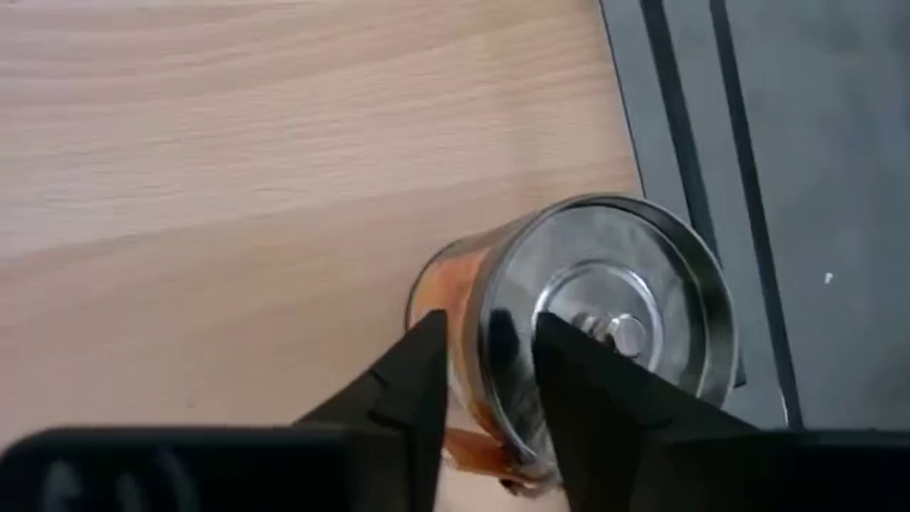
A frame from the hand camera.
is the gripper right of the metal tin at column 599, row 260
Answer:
no
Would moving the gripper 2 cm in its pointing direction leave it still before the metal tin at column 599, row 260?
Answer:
no
